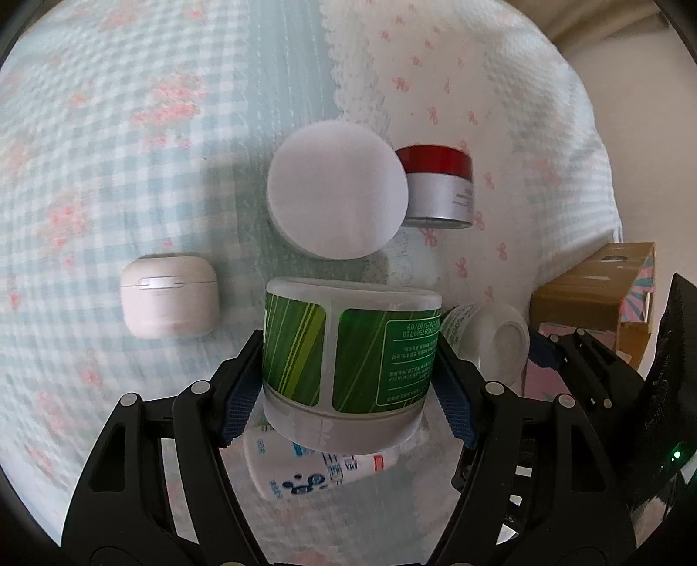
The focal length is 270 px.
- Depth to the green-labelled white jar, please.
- 8 cm
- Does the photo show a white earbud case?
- yep
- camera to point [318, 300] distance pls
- 8 cm
